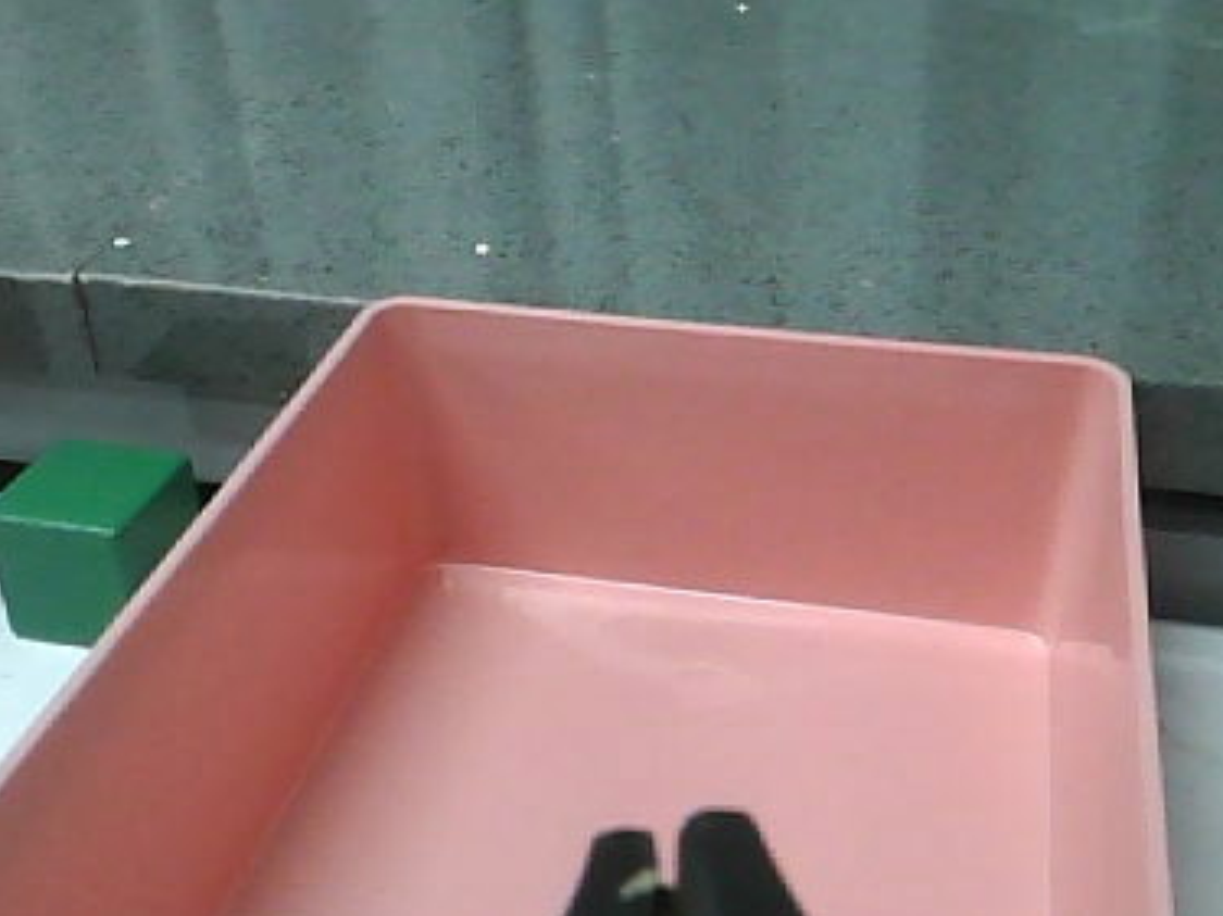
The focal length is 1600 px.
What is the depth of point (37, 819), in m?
0.35
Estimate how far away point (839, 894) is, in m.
0.44
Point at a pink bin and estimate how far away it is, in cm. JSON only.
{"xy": [546, 578], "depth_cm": 55.7}
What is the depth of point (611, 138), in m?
0.67
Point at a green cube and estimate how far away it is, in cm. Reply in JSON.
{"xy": [96, 513], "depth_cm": 51.0}
